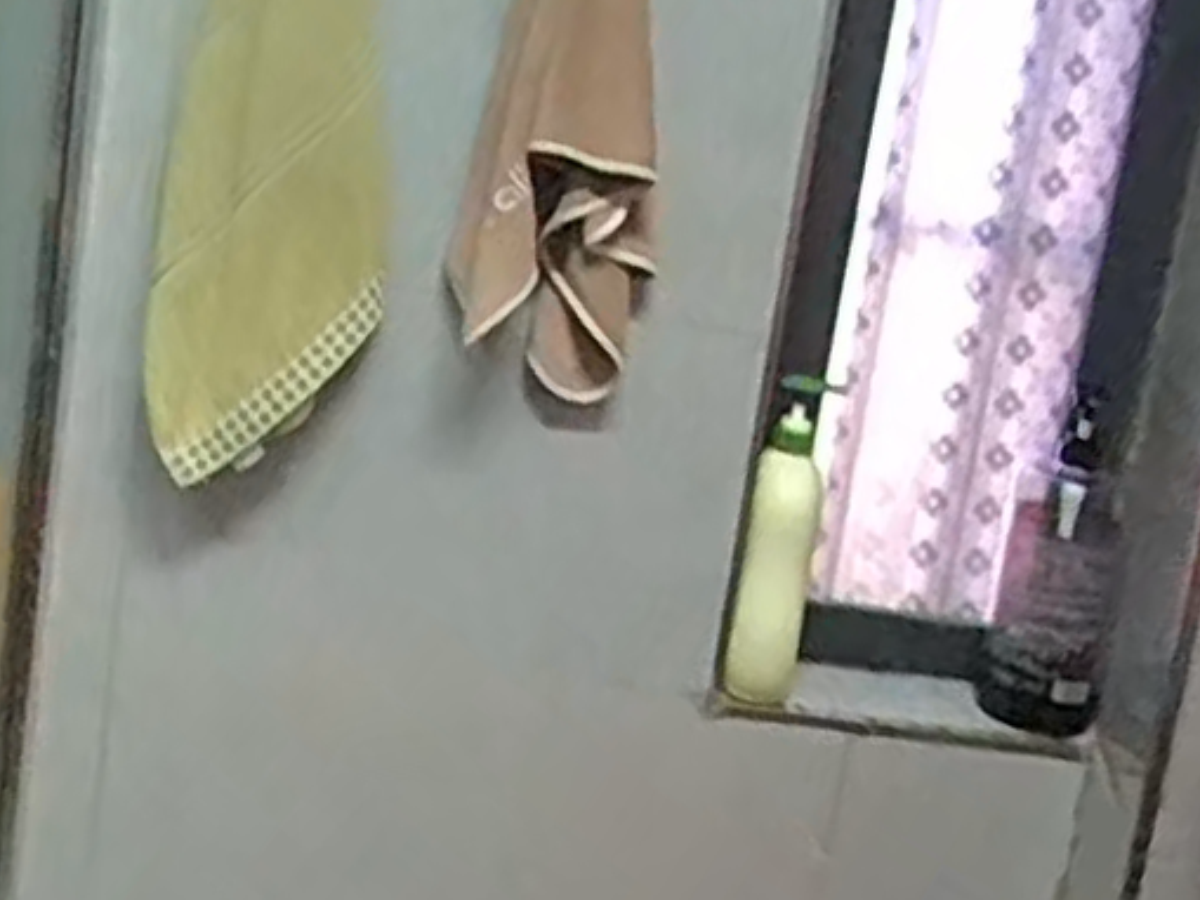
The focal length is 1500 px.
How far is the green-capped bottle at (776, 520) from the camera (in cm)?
126.6
